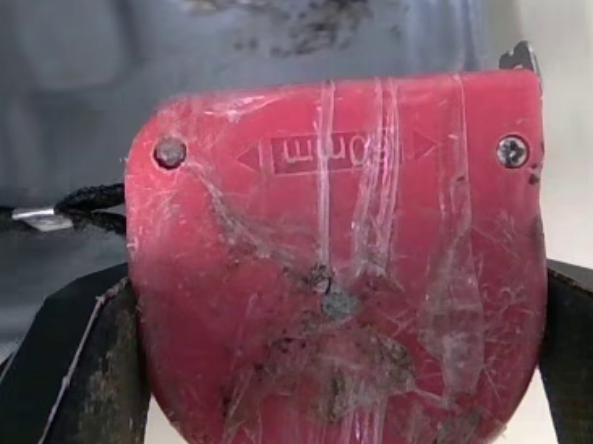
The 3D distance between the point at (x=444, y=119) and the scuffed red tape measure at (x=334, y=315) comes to 3.0 centimetres.
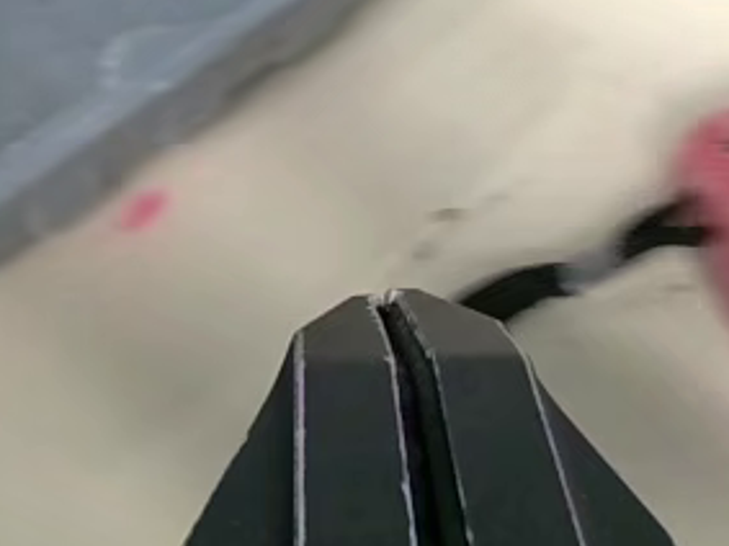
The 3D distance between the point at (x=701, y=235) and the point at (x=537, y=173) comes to 3.0 centimetres.
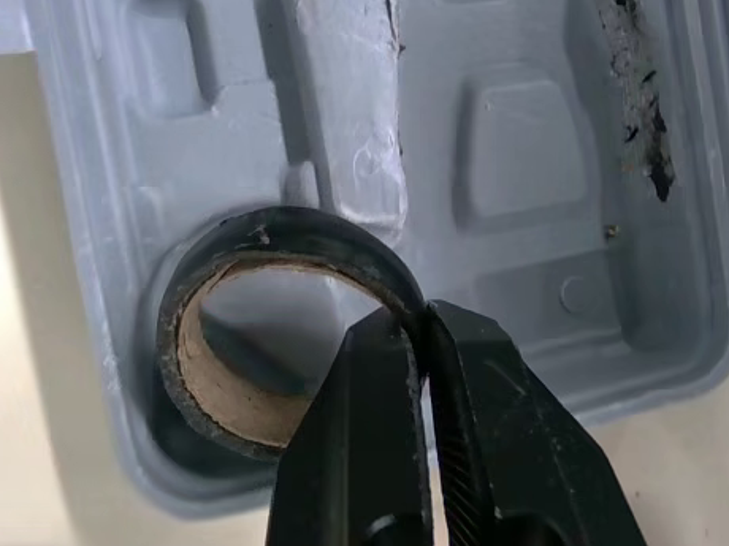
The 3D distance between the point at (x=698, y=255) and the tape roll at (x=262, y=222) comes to 8.7 centimetres.
